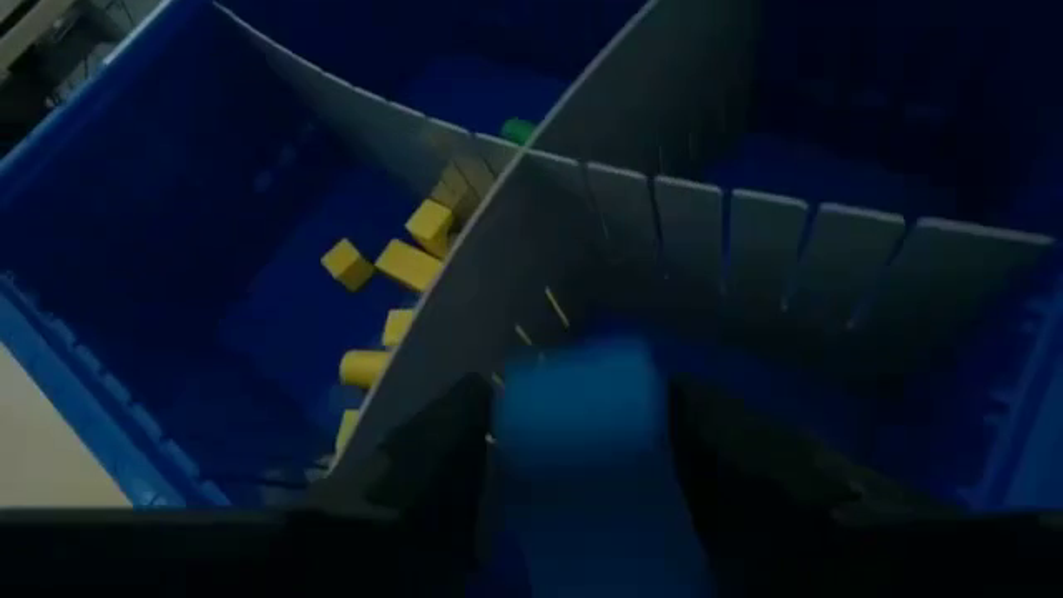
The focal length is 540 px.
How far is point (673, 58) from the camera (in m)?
0.32
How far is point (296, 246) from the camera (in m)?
0.52
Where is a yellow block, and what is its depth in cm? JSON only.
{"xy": [349, 266], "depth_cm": 47.1}
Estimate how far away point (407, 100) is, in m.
0.57
